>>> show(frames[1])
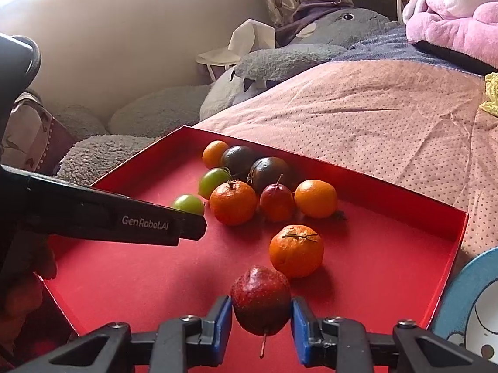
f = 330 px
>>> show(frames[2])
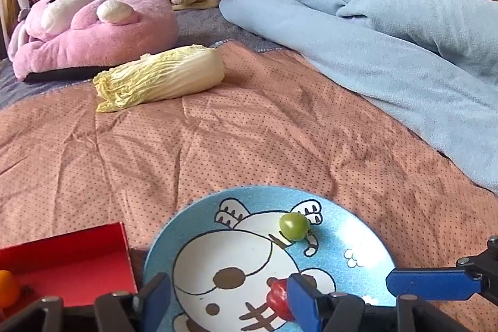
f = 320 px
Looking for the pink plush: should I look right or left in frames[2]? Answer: left
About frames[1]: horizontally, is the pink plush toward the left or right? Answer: right
